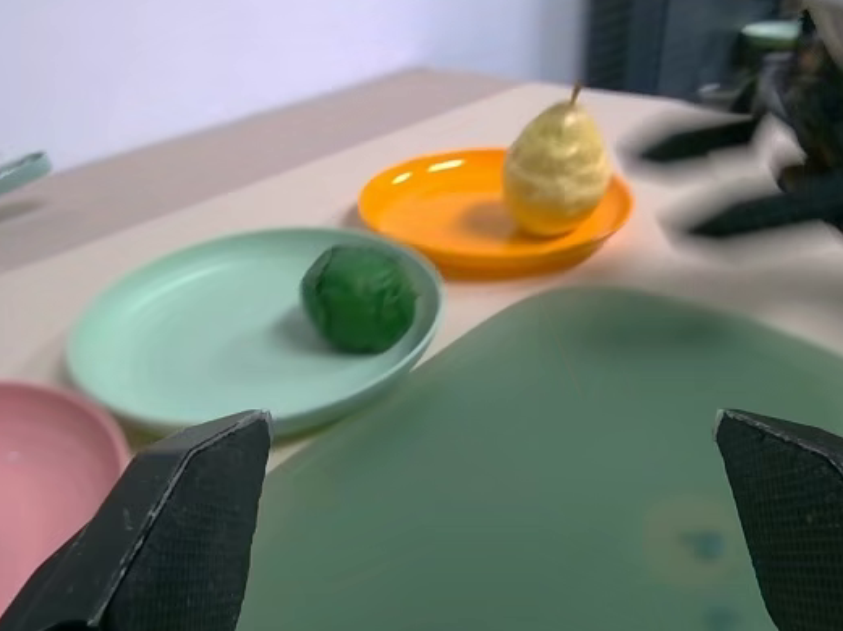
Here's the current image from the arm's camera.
Operator: In the camera image, which way should you not move to go from the dark green leafy ball toward the fruit @ <555, 167>, left or right?
Robot: left
Operator: If you subtract the horizontal image position of the dark green leafy ball from that of the fruit @ <555, 167>, measured from the left edge, is the result positive?
Robot: yes
Operator: If the items were listed from top to bottom as they appear in the image, would the fruit @ <555, 167> come before the dark green leafy ball?
Robot: yes
